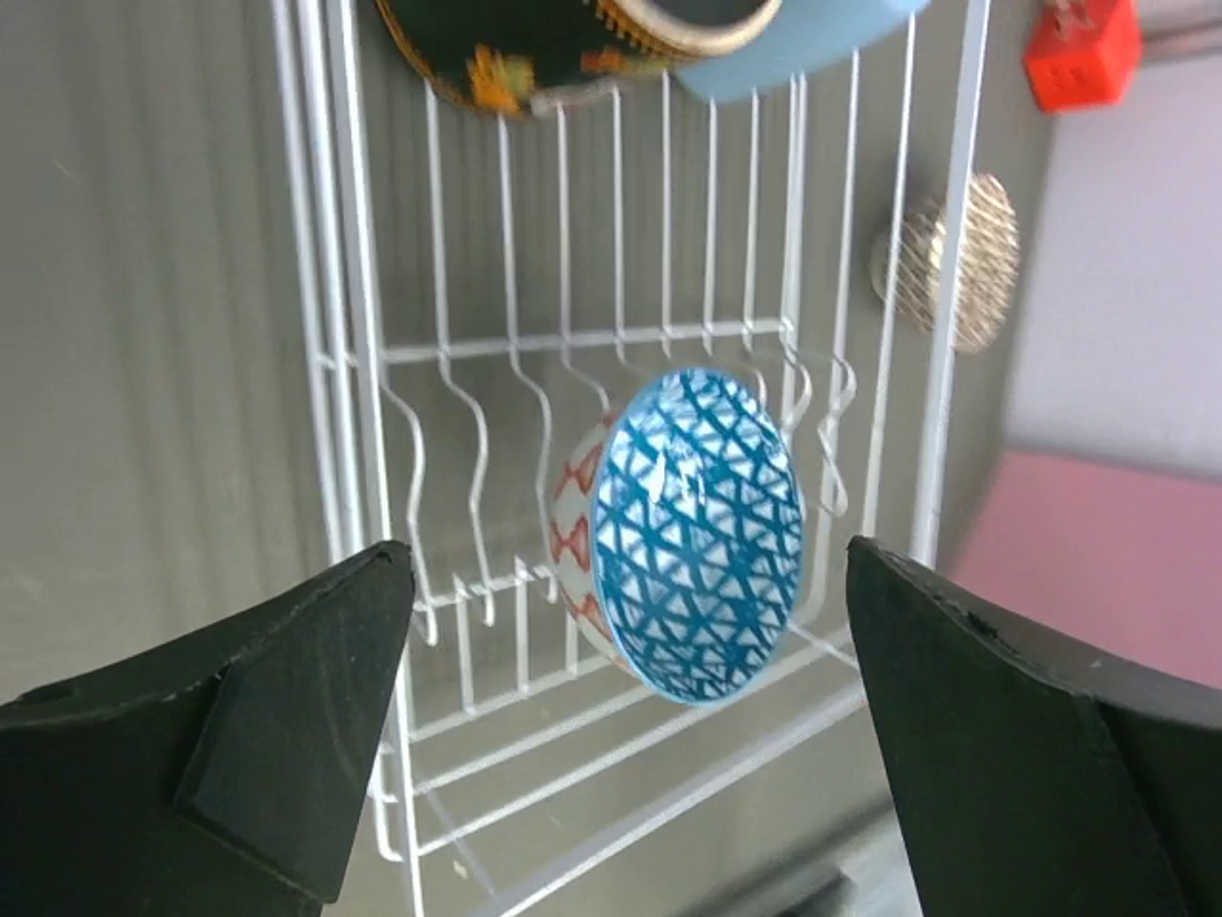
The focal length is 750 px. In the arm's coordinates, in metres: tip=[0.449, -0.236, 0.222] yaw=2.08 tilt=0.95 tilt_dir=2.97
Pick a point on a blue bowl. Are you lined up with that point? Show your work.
Blue bowl: pixel (697, 516)
Where the gripper would land if lowered vertically: (306, 440)
Offset right in the image ≈ 0.119 m
Offset up in the image ≈ -0.032 m
Image right, in the arm's axes = (cos(yaw), sin(yaw)) = (cos(2.08), sin(2.08)) = (-0.487, 0.873)
Image up, in the arm's axes = (-sin(yaw), cos(yaw)) = (-0.873, -0.487)
Move = offset right · image right + offset up · image up = 0.119 · (-0.487, 0.873) + (-0.032) · (-0.873, -0.487) = (-0.030, 0.119) m
Goal = tip + move = (0.449, -0.236) + (-0.030, 0.119) = (0.419, -0.117) m
Distance to move = √((-0.030)² + 0.119²) = 0.123 m
Lined up (within 0.02 m)? 0.123 ≥ 0.02, so no
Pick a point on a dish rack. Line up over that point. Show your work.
Dish rack: pixel (409, 463)
Where the gripper would land if lowered vertically: (306, 440)
Offset right in the image ≈ 0.043 m
Offset up in the image ≈ -0.015 m
Image right, in the arm's axes = (cos(yaw), sin(yaw)) = (cos(2.08), sin(2.08)) = (-0.487, 0.873)
Image up, in the arm's axes = (-sin(yaw), cos(yaw)) = (-0.873, -0.487)
Move = offset right · image right + offset up · image up = 0.043 · (-0.487, 0.873) + (-0.015) · (-0.873, -0.487) = (-0.008, 0.045) m
Goal = tip + move = (0.449, -0.236) + (-0.008, 0.045) = (0.441, -0.191) m
Distance to move = √((-0.008)² + 0.045²) = 0.046 m
Already lined up (within 0.02 m)? 0.046 ≥ 0.02, so no
